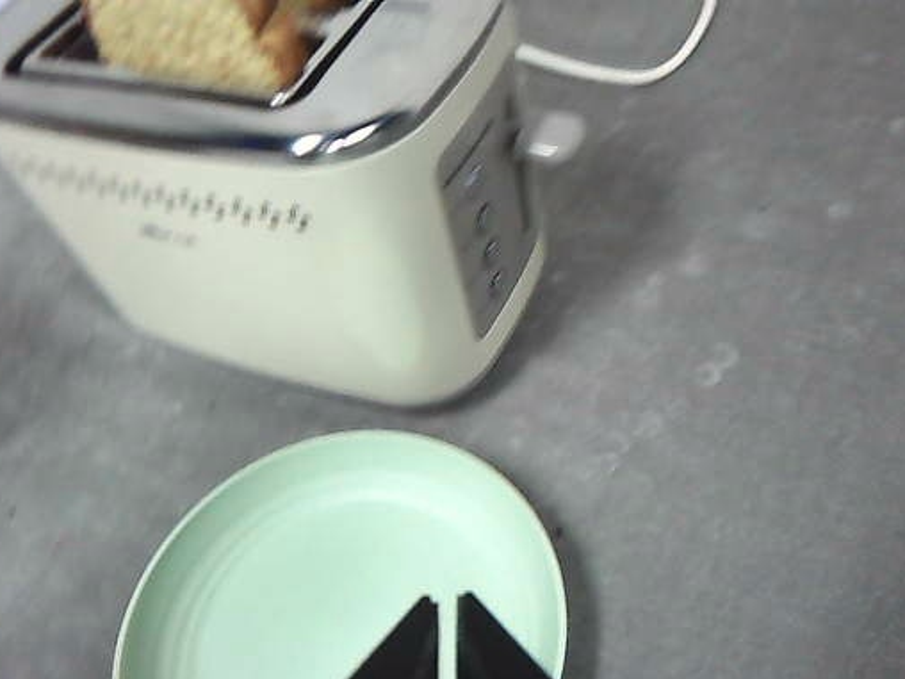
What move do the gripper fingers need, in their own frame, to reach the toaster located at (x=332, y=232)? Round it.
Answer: Go 2 inches left, 1 inch up and 9 inches forward.
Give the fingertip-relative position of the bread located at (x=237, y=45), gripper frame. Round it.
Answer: The move is 3 inches left, 4 inches up and 10 inches forward.
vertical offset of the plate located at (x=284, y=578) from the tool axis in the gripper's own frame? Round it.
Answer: The TCP, moving up or down in the gripper's frame to center on the plate located at (x=284, y=578), needs to go 5 inches down.
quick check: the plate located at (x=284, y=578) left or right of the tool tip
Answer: Should be left.
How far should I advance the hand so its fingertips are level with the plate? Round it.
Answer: That'd be 9 inches.
